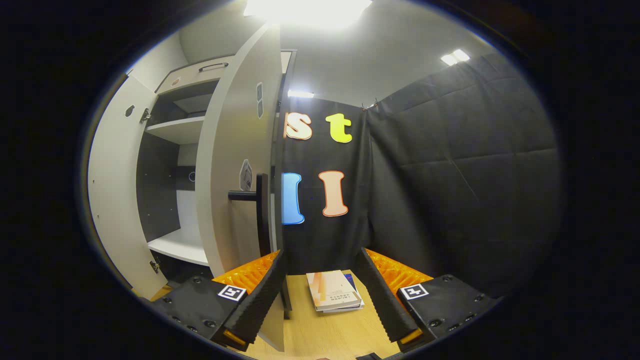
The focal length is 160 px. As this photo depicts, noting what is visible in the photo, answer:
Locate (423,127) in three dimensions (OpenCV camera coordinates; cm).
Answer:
(55.8, -34.0, 67.8)

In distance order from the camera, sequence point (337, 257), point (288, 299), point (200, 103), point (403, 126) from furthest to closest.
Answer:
point (337, 257) > point (403, 126) > point (200, 103) > point (288, 299)

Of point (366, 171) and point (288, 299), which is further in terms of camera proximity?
point (366, 171)

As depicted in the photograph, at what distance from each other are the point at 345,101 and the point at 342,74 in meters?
0.354

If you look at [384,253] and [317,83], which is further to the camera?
[317,83]

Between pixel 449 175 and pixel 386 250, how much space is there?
62.8cm

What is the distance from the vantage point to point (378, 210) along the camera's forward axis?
3.162 ft

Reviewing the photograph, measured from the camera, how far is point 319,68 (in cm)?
109.4

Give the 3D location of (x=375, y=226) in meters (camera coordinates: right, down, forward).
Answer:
(0.367, 0.324, 0.965)

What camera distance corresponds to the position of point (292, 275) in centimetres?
82.1

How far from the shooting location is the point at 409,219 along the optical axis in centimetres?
75.8

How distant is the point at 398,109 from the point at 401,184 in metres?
0.550

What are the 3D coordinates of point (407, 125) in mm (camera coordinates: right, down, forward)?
(516, -387, 774)

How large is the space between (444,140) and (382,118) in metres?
0.513

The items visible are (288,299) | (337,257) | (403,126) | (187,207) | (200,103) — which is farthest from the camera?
(337,257)

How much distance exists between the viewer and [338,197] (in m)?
0.977

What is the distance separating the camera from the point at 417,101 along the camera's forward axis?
2.228 ft

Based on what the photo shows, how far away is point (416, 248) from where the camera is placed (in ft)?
2.230

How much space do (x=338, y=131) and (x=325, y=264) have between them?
3.412 feet

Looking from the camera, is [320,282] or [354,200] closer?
[320,282]

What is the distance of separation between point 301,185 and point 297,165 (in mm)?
134

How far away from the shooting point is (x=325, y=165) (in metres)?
0.975

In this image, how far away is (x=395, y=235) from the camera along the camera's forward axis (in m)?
0.821
